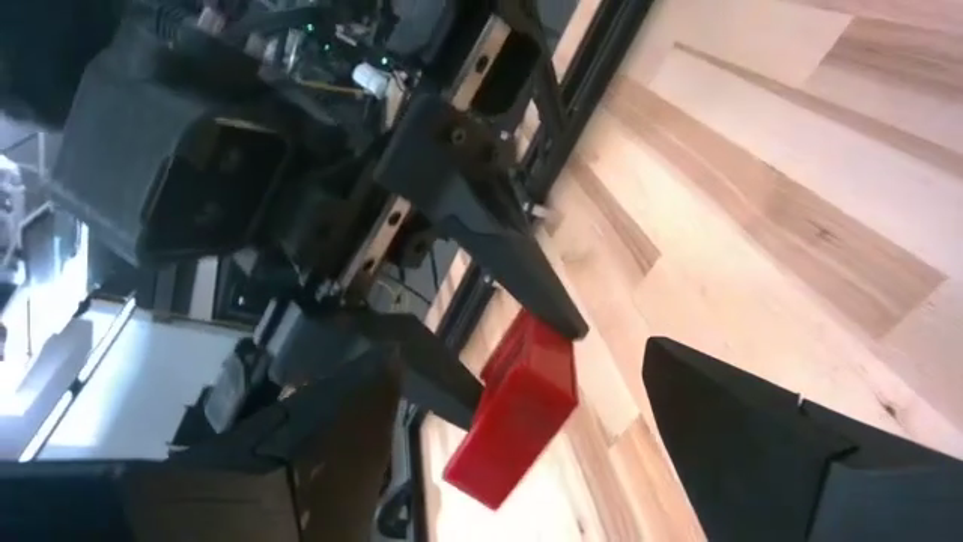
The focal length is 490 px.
Prompt: How far away from the fingertips is the small red block? Report lengths in centimeters.
Response: Approximately 0.9 cm.

